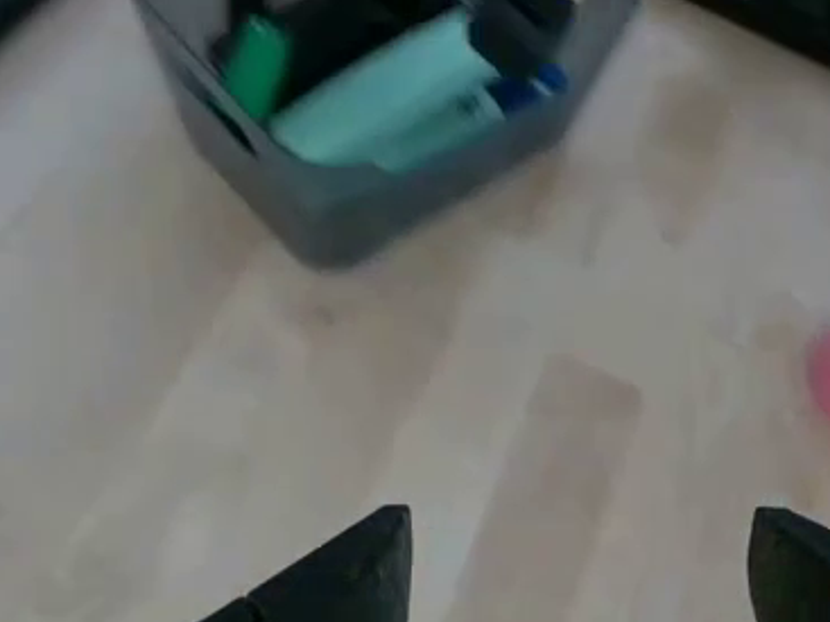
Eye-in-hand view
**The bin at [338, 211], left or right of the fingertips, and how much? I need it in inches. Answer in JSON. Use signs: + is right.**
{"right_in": -3.1}

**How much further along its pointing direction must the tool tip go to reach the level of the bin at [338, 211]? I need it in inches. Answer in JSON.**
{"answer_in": 8.1}

